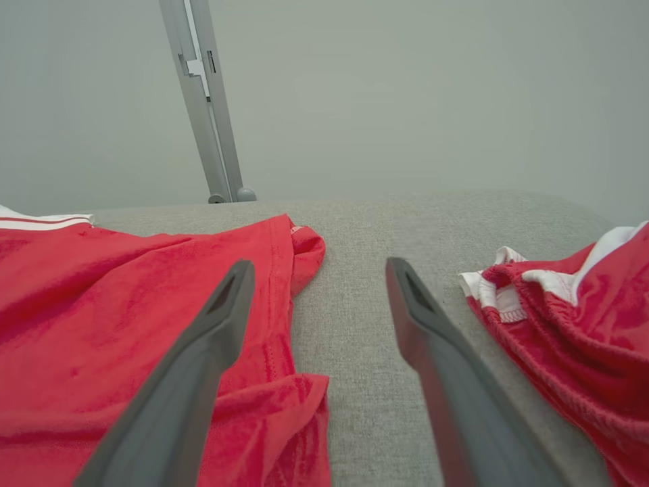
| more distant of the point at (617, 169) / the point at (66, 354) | The point at (617, 169). |
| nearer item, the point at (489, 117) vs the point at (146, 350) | The point at (146, 350). |
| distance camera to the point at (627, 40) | 56.0cm. |
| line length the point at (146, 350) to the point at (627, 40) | 83.0cm. |
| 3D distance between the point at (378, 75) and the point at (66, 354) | 59.4cm. |
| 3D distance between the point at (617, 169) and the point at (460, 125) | 35.4cm. |
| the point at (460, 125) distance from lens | 63.9cm. |
